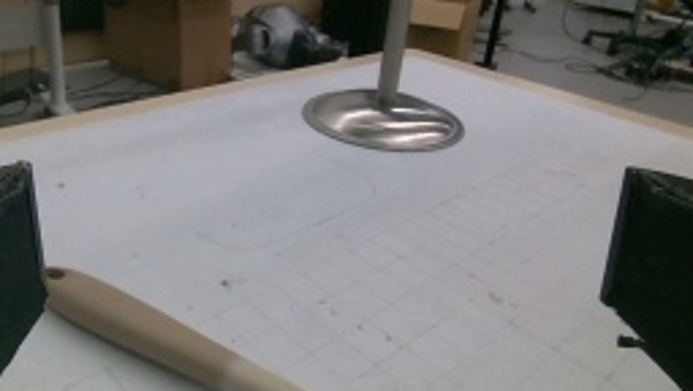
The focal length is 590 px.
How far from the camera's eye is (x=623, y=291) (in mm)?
96

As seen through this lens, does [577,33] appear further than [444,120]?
Yes

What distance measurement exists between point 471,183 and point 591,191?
0.092 m

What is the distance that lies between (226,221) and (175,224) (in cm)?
3.3

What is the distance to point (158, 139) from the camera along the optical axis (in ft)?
1.530

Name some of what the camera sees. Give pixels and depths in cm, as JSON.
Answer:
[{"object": "handle", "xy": [216, 362], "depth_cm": 24.4}]

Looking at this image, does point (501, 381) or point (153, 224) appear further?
point (153, 224)

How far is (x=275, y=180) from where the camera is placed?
428 mm

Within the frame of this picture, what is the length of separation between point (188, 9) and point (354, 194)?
6.689 ft

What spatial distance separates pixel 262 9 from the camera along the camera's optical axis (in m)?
2.697

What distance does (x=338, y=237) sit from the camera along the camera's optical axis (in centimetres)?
37.2

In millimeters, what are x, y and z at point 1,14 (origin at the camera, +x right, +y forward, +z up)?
(-1139, 1777, 596)

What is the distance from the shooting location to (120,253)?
12.82 inches

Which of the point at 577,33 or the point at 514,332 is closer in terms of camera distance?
the point at 514,332

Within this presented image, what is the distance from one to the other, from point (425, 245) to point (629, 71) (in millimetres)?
3423

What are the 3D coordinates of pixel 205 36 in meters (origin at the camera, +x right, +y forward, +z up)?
(-0.583, 2.342, 0.655)

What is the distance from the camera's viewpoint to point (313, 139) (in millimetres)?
503

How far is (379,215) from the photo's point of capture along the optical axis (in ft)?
1.317
